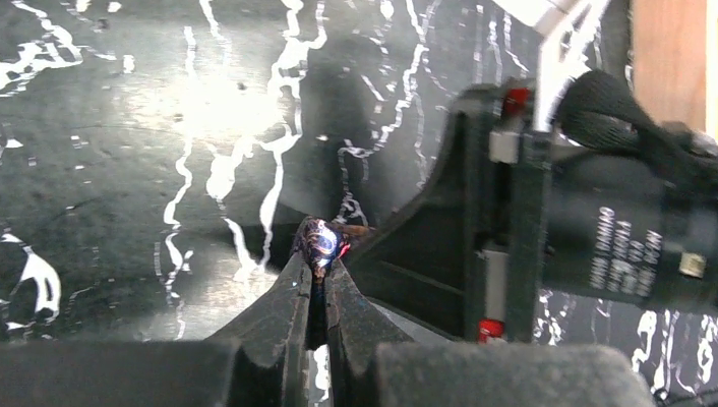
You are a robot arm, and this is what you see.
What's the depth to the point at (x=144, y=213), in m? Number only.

0.192

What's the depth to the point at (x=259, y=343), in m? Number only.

0.075

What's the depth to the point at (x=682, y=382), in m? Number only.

0.432

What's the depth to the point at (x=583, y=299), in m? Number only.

0.350

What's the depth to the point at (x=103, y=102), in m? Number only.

0.181

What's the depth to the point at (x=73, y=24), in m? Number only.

0.174

